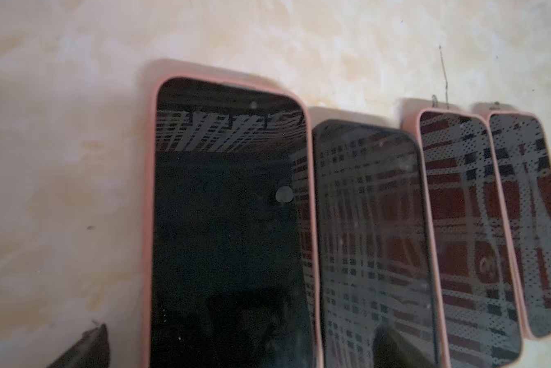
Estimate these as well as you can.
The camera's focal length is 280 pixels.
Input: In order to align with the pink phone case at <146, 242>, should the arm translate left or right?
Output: The pink phone case at <146, 242> lies to the gripper's left.
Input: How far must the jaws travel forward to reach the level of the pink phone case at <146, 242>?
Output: The axial distance from the jaws to the pink phone case at <146, 242> is 0.025 metres.
